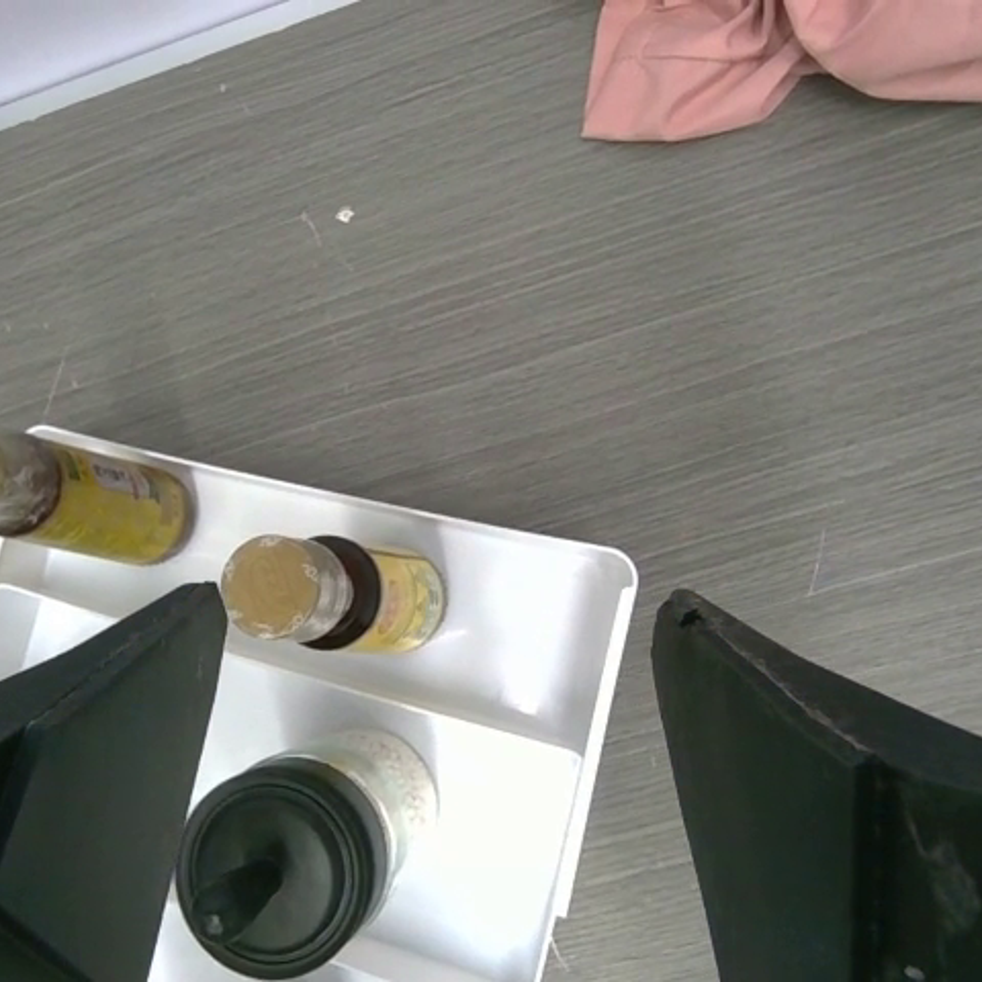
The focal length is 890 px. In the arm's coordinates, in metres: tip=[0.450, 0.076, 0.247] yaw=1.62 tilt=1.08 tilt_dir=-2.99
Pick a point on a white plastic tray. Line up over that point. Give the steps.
White plastic tray: pixel (498, 696)
Going straight down, the gripper lands at: (542, 650)
Error right in the picture ≈ -0.019 m
Error up in the picture ≈ -0.018 m
Picture right, in the arm's axes = (cos(yaw), sin(yaw)) = (cos(1.62), sin(1.62)) = (-0.049, 0.999)
Picture up, in the arm's axes = (-sin(yaw), cos(yaw)) = (-0.999, -0.049)
Move = error right × picture right + error up × picture up = -0.019 × (-0.049, 0.999) + (-0.018) × (-0.999, -0.049) = (0.019, -0.018) m
New position = tip + move = (0.450, 0.076) + (0.019, -0.018) = (0.469, 0.058) m
Length of the move = √(0.019² + (-0.018)²) = 0.026 m
Lined up already (within 0.02 m)? 0.026 ≥ 0.02, so no
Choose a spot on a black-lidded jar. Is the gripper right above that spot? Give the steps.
Black-lidded jar: pixel (303, 829)
Going straight down, the gripper lands at: (542, 650)
Error right in the picture ≈ -0.063 m
Error up in the picture ≈ -0.055 m
Picture right, in the arm's axes = (cos(yaw), sin(yaw)) = (cos(1.62), sin(1.62)) = (-0.049, 0.999)
Picture up, in the arm's axes = (-sin(yaw), cos(yaw)) = (-0.999, -0.049)
Move = error right × picture right + error up × picture up = -0.063 × (-0.049, 0.999) + (-0.055) × (-0.999, -0.049) = (0.058, -0.060) m
New position = tip + move = (0.450, 0.076) + (0.058, -0.060) = (0.508, 0.016) m
Length of the move = √(0.058² + (-0.060)²) = 0.083 m
Lined up (within 0.02 m)? 0.083 ≥ 0.02, so no
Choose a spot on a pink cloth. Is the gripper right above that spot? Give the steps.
Pink cloth: pixel (702, 62)
Going straight down, the gripper lands at: (542, 650)
Error right in the picture ≈ 0.076 m
Error up in the picture ≈ 0.244 m
Picture right, in the arm's axes = (cos(yaw), sin(yaw)) = (cos(1.62), sin(1.62)) = (-0.049, 0.999)
Picture up, in the arm's axes = (-sin(yaw), cos(yaw)) = (-0.999, -0.049)
Move = error right × picture right + error up × picture up = 0.076 × (-0.049, 0.999) + 0.244 × (-0.999, -0.049) = (-0.247, 0.064) m
New position = tip + move = (0.450, 0.076) + (-0.247, 0.064) = (0.203, 0.140) m
Length of the move = √((-0.247)² + 0.064²) = 0.255 m
Lined up (within 0.02 m)? 0.255 ≥ 0.02, so no
